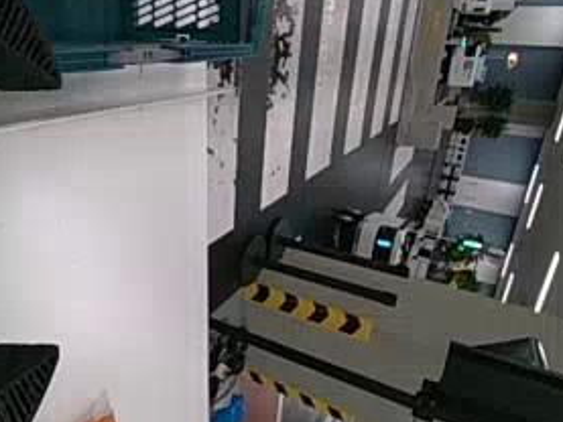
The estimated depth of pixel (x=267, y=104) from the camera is 2.52 meters.
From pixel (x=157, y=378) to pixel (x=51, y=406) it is 0.21 meters.
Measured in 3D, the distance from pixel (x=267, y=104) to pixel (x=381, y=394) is 1.60 meters.
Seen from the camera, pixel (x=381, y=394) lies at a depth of 1.67 meters.
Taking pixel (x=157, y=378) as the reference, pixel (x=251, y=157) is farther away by 1.82 meters.
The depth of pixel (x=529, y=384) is 1.59 meters.
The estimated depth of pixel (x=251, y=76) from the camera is 2.28 meters.
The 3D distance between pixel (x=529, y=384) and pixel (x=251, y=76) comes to 1.76 meters.
